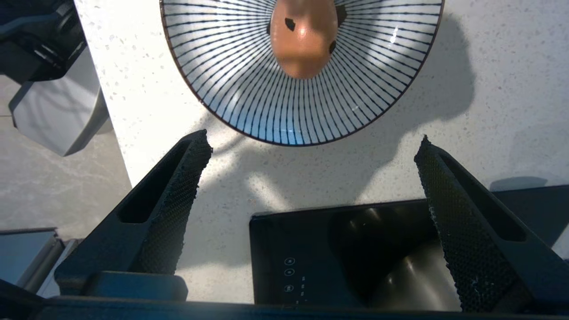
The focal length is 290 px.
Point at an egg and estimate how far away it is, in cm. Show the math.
Pixel: (304, 35)
Edges: (270, 39), (335, 39)
Size in pixels = 335 − 270 = 65 px
True size ≈ 4.1 cm
Depth = focal length × true size ÷ size in pixels = 290 × 4.1 ÷ 65 = 18.3 cm
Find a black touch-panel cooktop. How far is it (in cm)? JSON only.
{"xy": [355, 253], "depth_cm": 34.0}
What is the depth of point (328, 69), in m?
0.225
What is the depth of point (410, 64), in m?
0.217
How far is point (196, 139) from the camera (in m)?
0.114
